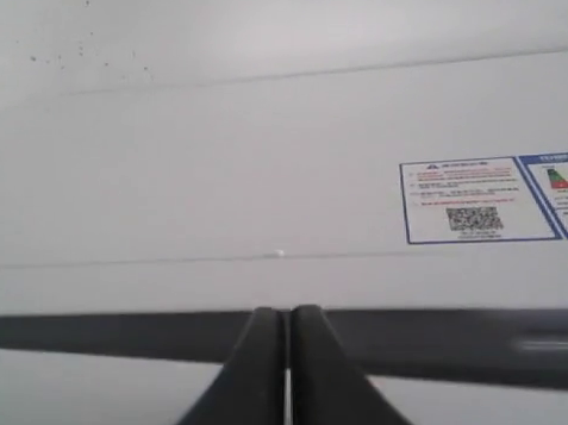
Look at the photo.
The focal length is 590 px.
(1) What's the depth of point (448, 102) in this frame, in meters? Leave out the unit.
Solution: 0.306
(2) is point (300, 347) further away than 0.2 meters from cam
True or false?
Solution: false
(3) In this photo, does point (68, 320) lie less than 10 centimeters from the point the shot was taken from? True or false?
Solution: false
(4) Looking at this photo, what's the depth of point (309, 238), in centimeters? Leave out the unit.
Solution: 19.6
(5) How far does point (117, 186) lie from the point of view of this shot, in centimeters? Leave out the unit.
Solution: 26.7
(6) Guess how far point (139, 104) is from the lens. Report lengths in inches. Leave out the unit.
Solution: 16.0
